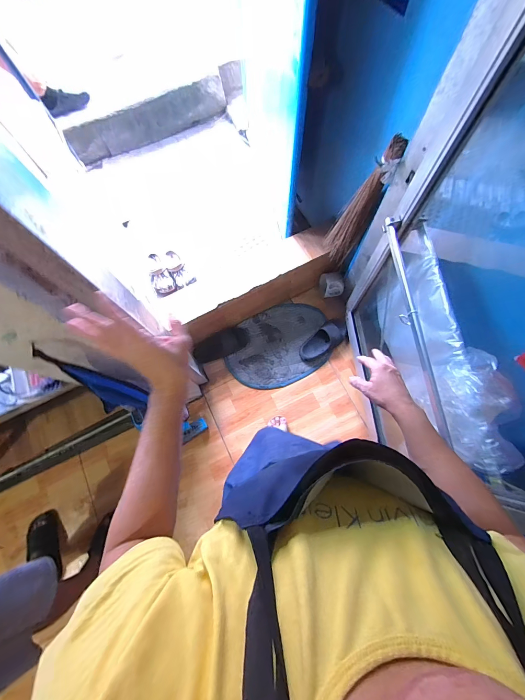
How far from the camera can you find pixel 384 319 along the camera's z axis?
1076 millimetres

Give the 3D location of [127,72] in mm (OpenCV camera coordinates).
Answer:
(-861, -1768, 1871)

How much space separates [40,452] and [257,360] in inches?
45.99

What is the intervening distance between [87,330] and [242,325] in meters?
1.146

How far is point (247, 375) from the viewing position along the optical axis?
1.453m

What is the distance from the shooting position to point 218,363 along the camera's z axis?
4.825 ft

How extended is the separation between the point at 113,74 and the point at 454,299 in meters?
2.377

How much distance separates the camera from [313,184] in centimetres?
147.4

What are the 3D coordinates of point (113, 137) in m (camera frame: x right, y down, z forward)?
(-0.981, -1.397, 1.929)

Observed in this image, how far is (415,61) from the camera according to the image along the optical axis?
0.722 metres

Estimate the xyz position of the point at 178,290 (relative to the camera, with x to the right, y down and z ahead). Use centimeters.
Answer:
(-44.1, -31.2, 154.1)

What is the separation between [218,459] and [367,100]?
1451 millimetres

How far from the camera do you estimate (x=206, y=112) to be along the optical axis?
2.030 m

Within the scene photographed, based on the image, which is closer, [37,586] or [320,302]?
[37,586]

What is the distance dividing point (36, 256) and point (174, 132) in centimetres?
214.7

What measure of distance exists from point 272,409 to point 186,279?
0.812 metres

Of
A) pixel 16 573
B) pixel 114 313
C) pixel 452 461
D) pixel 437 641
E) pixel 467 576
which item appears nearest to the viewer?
pixel 437 641

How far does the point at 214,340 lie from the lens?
4.768 ft

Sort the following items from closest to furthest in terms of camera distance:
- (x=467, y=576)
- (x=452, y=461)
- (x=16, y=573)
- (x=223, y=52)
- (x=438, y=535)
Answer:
(x=467, y=576) → (x=438, y=535) → (x=452, y=461) → (x=16, y=573) → (x=223, y=52)

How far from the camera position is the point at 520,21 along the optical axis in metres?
0.421

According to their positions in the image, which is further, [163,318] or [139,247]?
[139,247]

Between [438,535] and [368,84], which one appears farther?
[368,84]

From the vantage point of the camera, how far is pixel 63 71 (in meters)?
1.688
